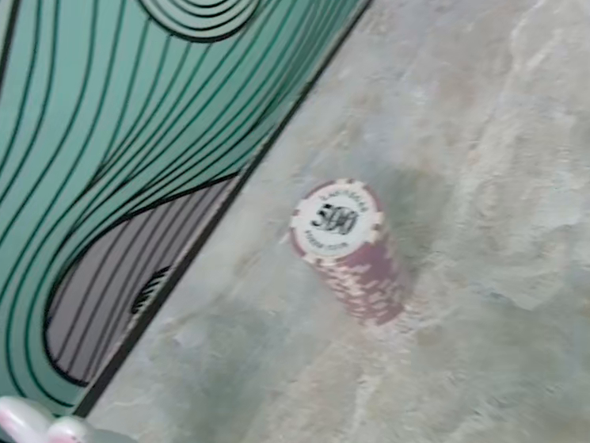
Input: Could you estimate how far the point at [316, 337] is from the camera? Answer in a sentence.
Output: It's 28.2 cm away.
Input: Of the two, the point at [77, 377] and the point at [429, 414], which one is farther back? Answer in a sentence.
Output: The point at [77, 377] is farther.
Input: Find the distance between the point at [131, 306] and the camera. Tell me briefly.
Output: 39.1 cm from the camera.
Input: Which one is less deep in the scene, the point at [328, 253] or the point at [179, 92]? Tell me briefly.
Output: Closer: the point at [328, 253]
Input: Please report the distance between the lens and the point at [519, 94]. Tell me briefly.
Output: About 30.6 cm from the camera.
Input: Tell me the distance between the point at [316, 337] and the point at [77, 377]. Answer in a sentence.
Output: It comes to 17.0 cm.
